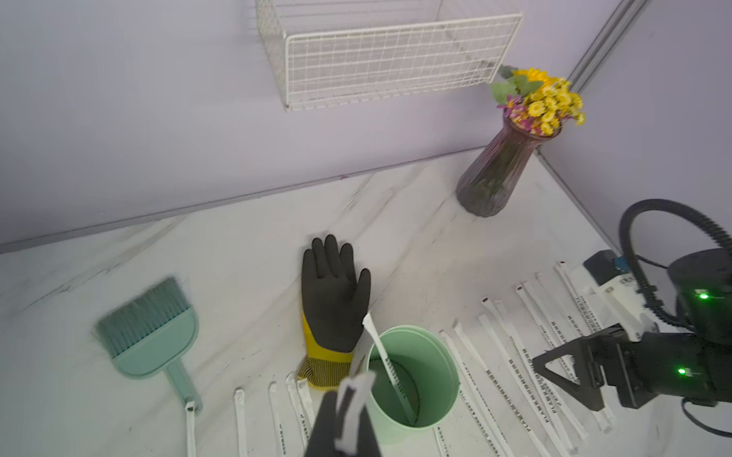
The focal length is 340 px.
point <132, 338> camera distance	49 cm
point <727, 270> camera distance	31 cm
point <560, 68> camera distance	76 cm
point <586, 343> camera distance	39 cm
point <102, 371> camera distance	47 cm
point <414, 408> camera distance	52 cm
